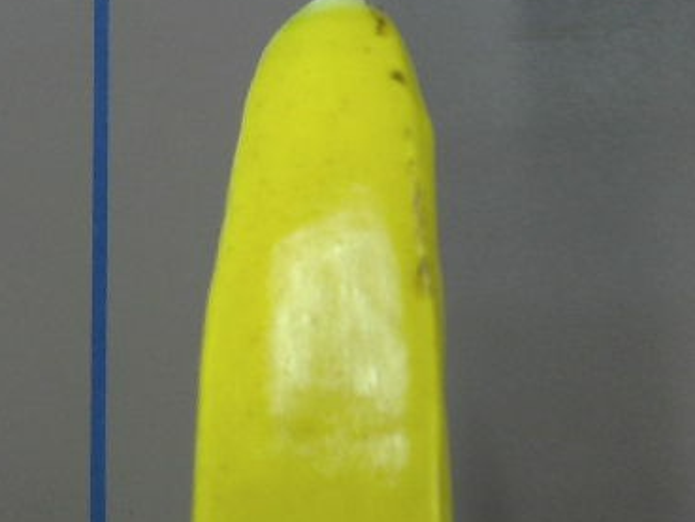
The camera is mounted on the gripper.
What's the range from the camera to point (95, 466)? About 47.8 centimeters.
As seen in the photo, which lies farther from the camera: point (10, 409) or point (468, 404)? Point (10, 409).
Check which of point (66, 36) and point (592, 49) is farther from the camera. Point (66, 36).
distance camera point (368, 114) About 14.5 centimeters.
